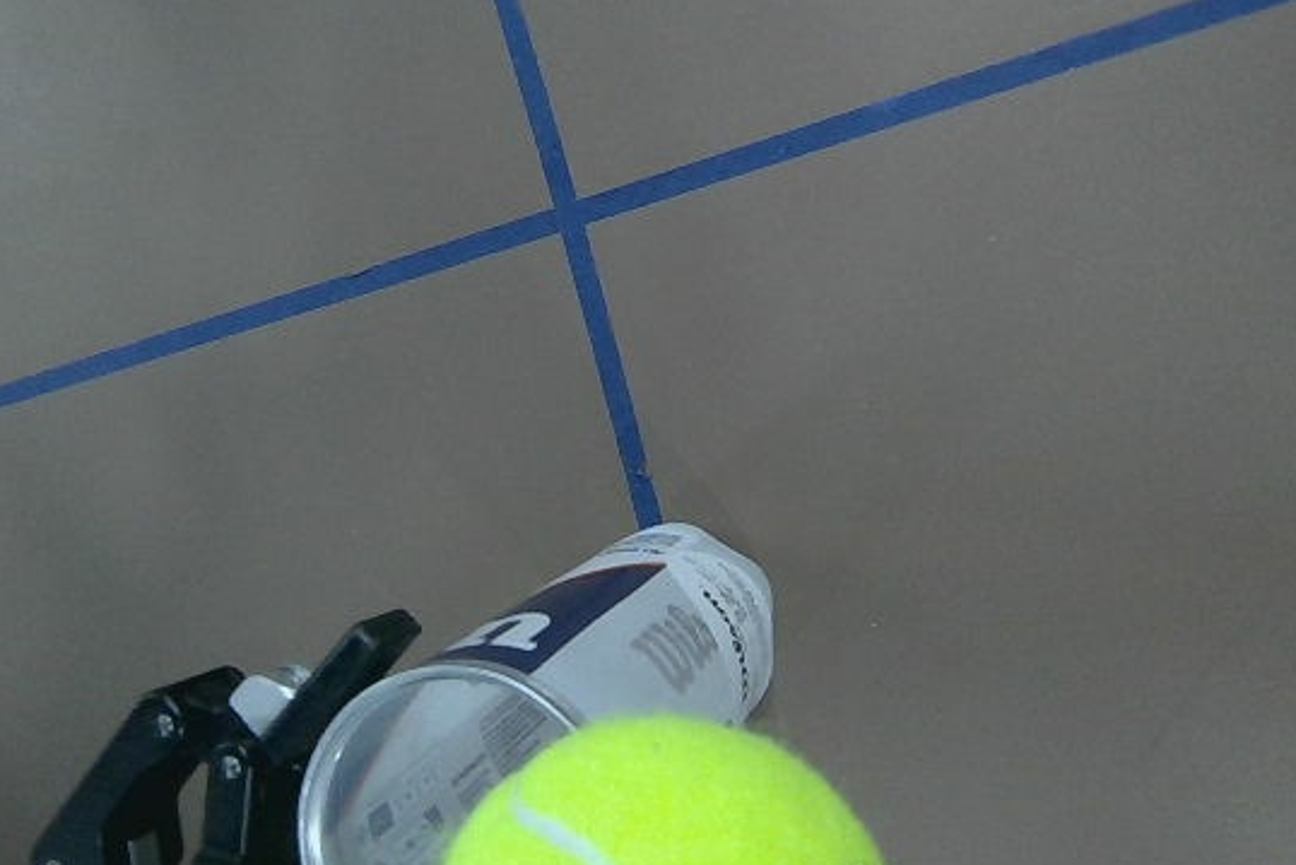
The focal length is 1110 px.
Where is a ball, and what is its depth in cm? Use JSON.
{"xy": [654, 834], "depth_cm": 13.9}
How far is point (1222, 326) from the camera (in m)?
0.37
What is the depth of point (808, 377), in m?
0.41
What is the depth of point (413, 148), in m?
0.45
